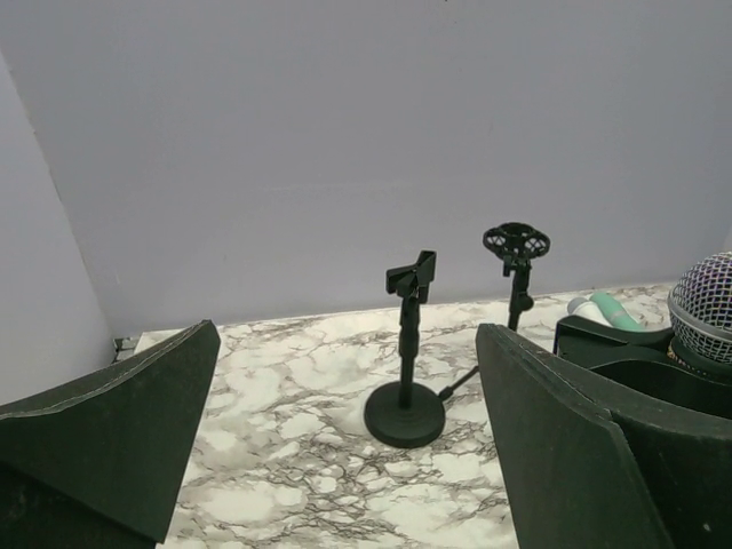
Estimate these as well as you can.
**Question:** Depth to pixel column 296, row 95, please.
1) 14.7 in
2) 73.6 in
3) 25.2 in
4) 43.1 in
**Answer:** 3) 25.2 in

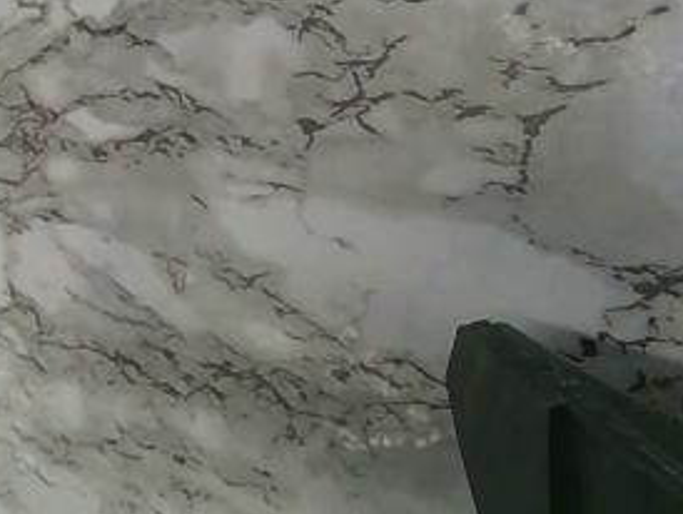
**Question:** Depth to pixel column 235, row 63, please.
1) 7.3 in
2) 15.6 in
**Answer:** 1) 7.3 in

